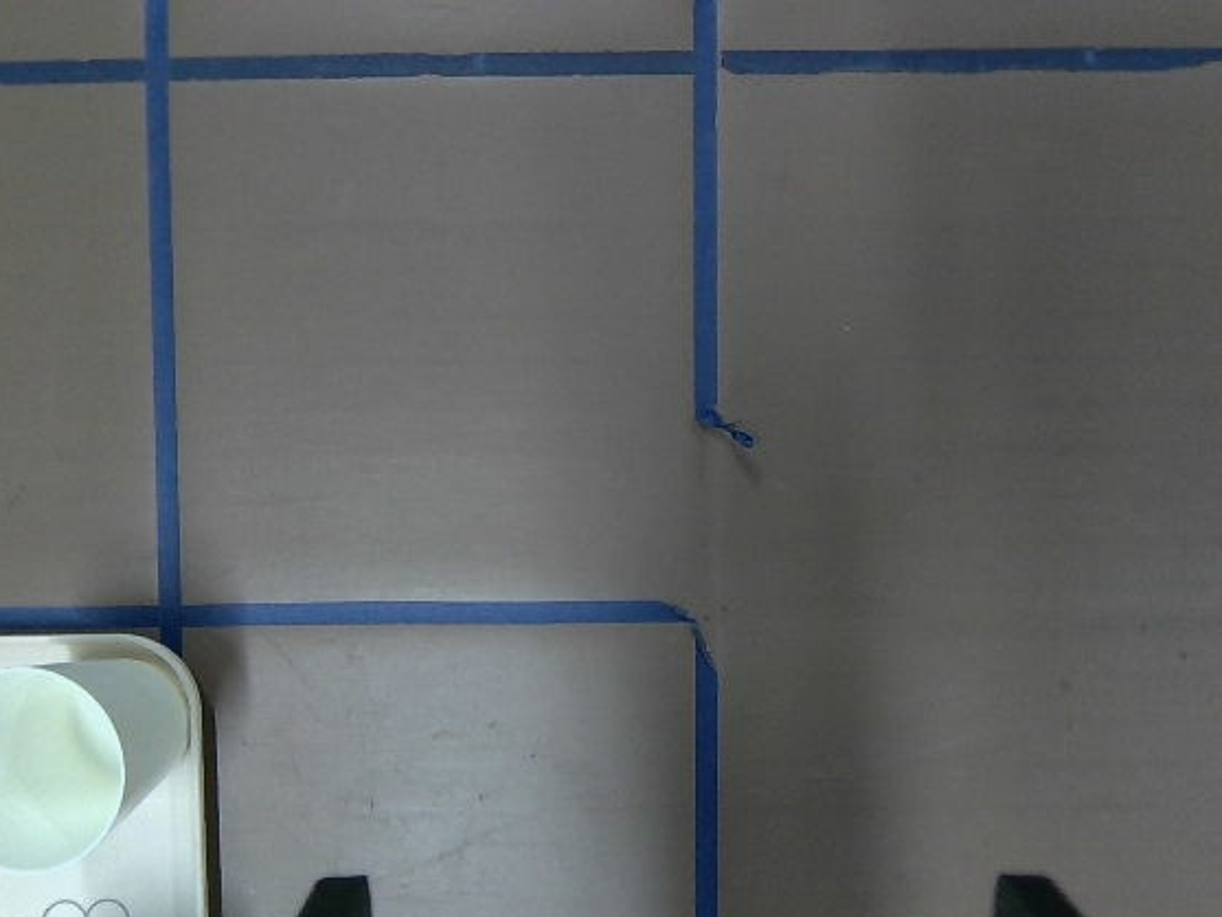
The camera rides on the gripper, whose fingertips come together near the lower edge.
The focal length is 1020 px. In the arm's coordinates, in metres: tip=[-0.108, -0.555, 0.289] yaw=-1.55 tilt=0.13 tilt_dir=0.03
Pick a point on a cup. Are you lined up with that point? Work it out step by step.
Cup: at (44, 755)
Going straight down, the gripper lands at: (649, 671)
Offset right in the picture ≈ -0.263 m
Offset up in the picture ≈ -0.030 m
Picture right, in the arm's axes = (cos(yaw), sin(yaw)) = (cos(-1.55), sin(-1.55)) = (0.021, -1.000)
Picture up, in the arm's axes = (-sin(yaw), cos(yaw)) = (1.000, 0.021)
Move = offset right × picture right + offset up × picture up = -0.263 × (0.021, -1.000) + (-0.030) × (1.000, 0.021) = (-0.036, 0.262) m
New position = tip + move = (-0.108, -0.555) + (-0.036, 0.262) = (-0.144, -0.293) m
Distance to move = √((-0.036)² + 0.262²) = 0.264 m
Lined up (within 0.02 m)? 0.264 ≥ 0.02, so no
